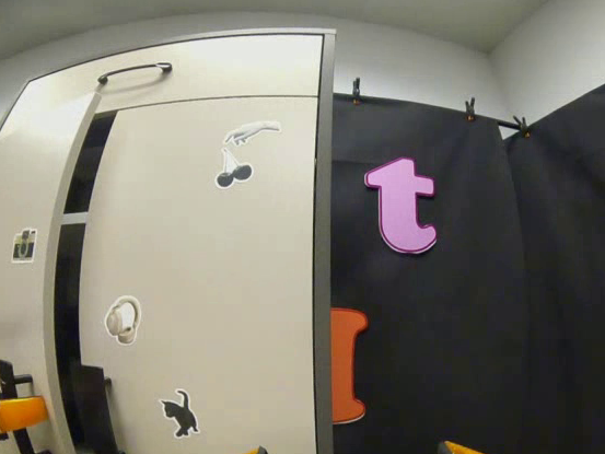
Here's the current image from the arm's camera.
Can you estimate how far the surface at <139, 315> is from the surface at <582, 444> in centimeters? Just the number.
100.4
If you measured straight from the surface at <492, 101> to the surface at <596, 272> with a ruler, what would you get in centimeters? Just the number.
135.0
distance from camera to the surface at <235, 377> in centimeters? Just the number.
30.2
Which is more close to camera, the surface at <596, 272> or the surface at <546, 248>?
surface at <596, 272>
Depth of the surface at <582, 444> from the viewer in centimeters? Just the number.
48.3
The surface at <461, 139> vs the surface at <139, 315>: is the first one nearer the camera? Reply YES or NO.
NO
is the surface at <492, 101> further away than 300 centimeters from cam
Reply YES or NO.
NO
